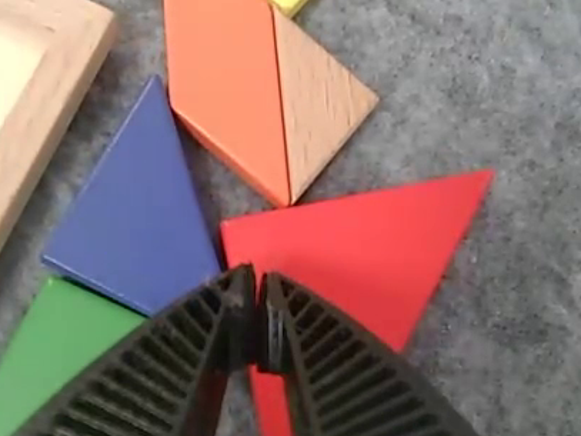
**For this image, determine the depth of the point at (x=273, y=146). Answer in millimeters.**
150 mm

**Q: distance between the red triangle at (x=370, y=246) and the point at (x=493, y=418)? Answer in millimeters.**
48 mm

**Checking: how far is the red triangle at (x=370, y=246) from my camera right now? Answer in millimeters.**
150 mm

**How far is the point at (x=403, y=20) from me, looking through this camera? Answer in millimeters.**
169 mm

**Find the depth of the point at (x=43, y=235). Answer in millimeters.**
144 mm

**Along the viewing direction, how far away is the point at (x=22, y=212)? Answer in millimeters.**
143 mm

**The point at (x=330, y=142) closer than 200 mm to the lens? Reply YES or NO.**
YES

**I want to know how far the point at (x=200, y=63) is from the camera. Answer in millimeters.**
149 mm

